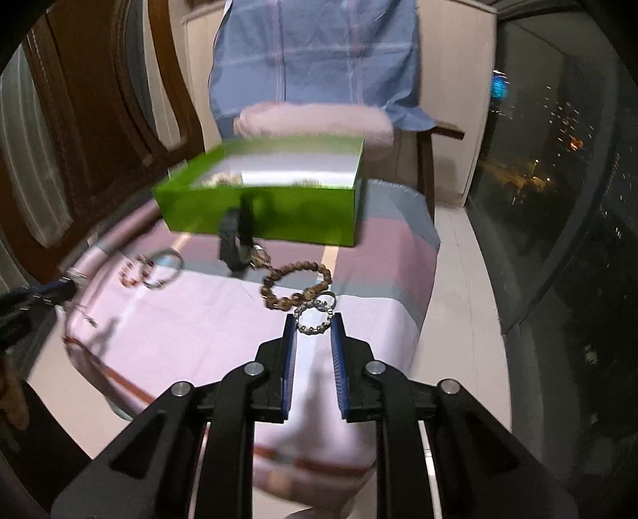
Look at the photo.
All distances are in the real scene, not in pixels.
[request] The point at (x=239, y=162) to the point at (x=395, y=393), how far?
[reply] 47.6cm
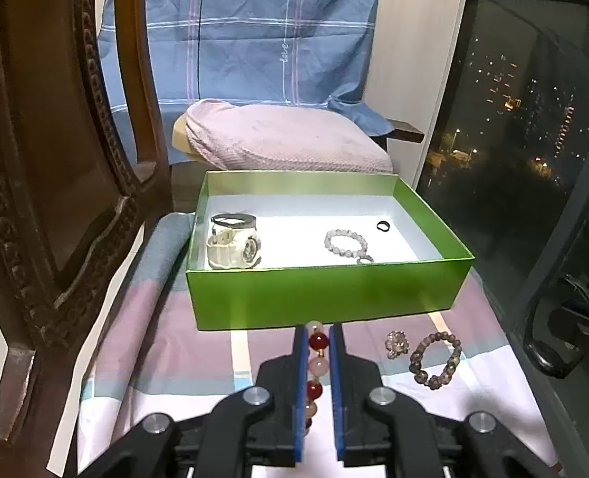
[request] The point at (x=380, y=230) to the point at (x=220, y=68), how far?
[reply] 81.6cm
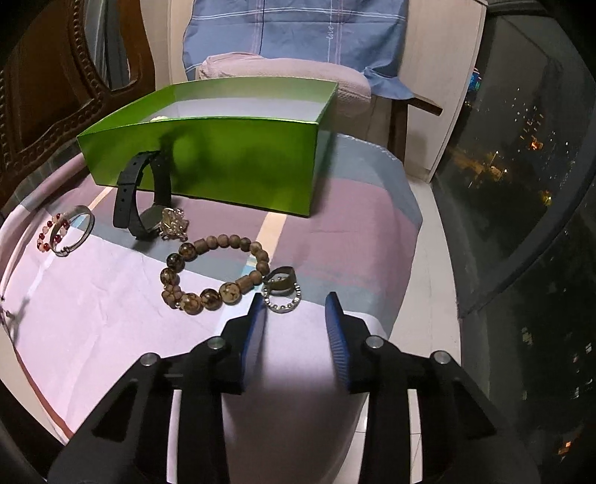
[request] The point at (x=446, y=171) to the point at (x=249, y=264), how far?
[reply] 116.3cm
